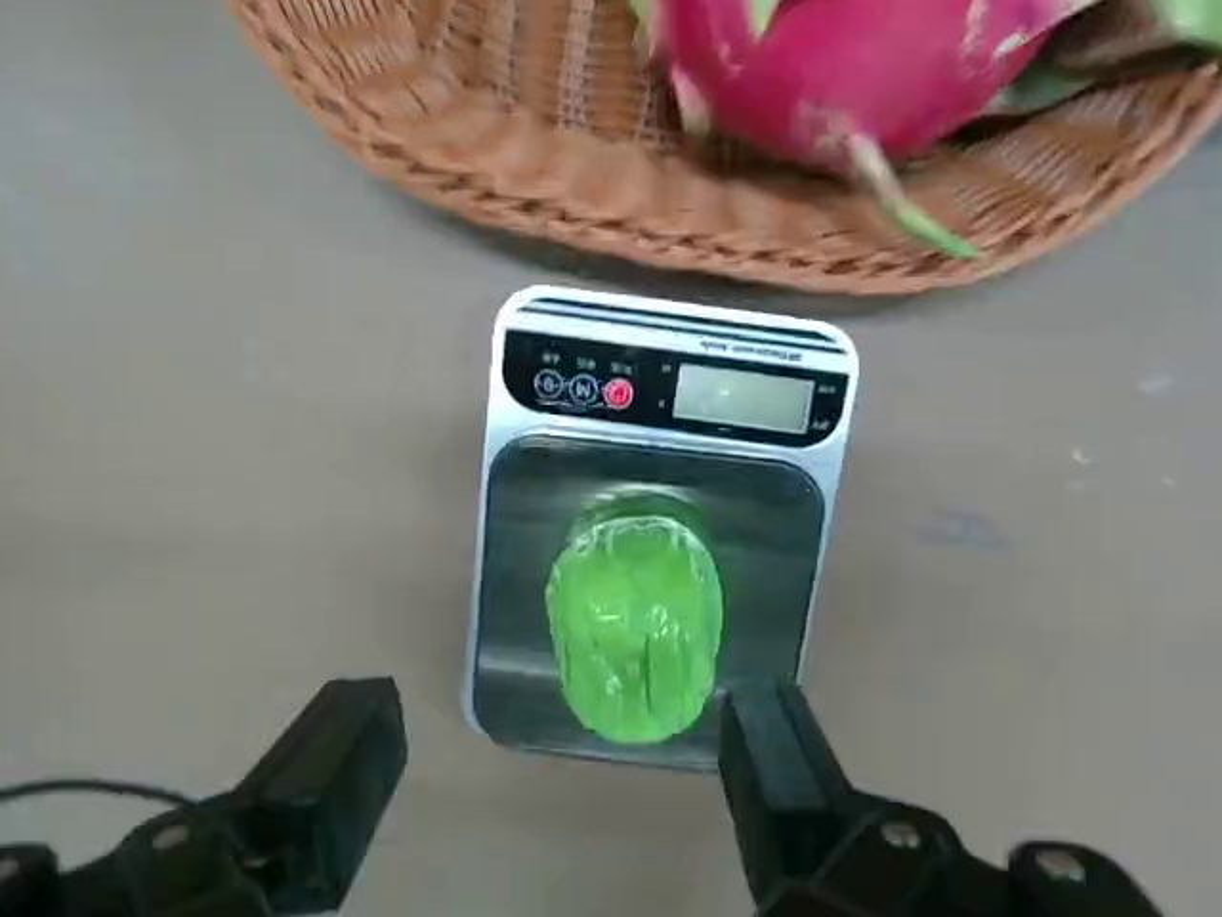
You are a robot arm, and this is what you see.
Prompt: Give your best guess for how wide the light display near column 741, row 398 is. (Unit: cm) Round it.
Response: 2 cm

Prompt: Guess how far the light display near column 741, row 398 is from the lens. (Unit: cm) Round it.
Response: 30 cm

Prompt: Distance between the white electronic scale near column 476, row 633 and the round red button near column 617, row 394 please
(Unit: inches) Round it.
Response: 5 in

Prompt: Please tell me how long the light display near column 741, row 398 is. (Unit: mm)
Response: 54 mm

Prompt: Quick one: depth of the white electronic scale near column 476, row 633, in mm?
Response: 321 mm

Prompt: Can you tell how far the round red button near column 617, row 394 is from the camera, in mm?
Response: 301 mm

